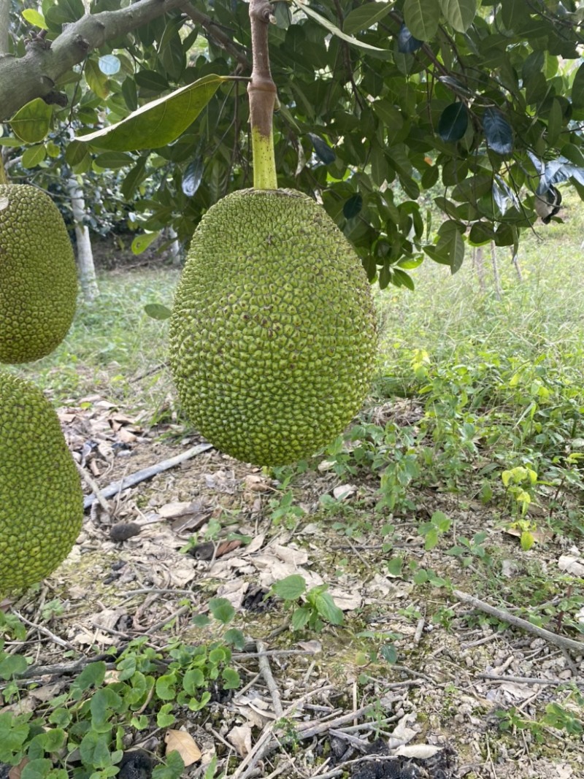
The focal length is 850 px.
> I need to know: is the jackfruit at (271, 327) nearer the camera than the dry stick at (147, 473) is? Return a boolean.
True
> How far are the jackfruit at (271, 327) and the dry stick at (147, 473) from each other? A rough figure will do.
1.1 metres.
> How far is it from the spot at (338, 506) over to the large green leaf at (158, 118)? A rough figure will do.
1.1 metres.
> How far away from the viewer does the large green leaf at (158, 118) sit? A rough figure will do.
1.1 metres.
